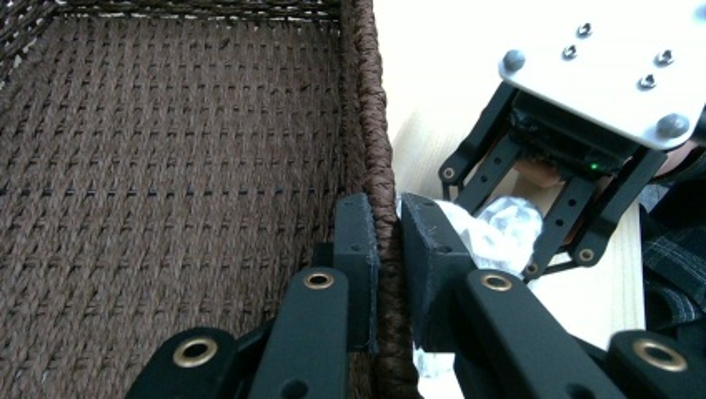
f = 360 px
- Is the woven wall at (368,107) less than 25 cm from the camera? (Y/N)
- Y
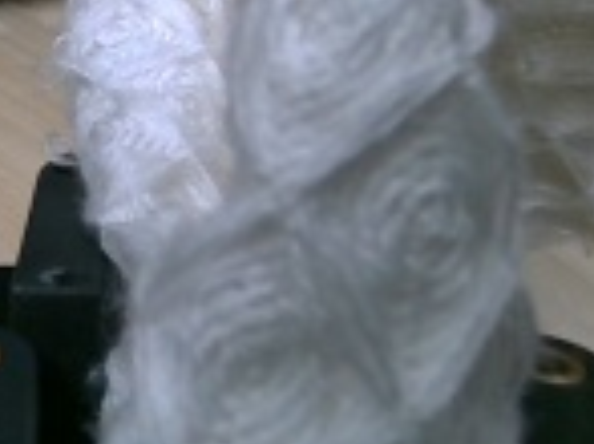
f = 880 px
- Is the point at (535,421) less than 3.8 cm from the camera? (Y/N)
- N
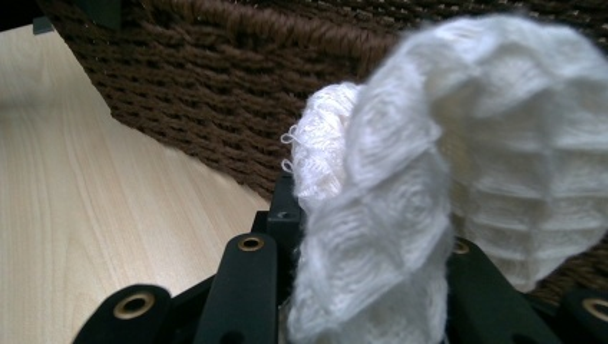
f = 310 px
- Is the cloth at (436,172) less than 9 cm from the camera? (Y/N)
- Y
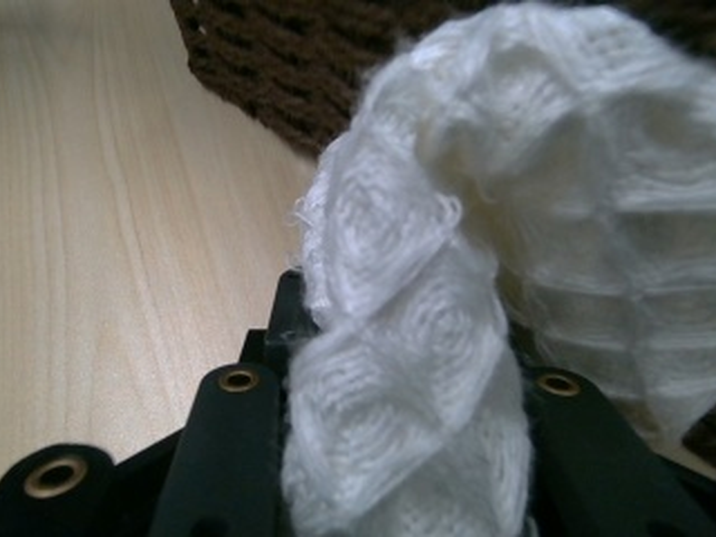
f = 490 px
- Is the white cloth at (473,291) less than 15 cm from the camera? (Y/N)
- Y
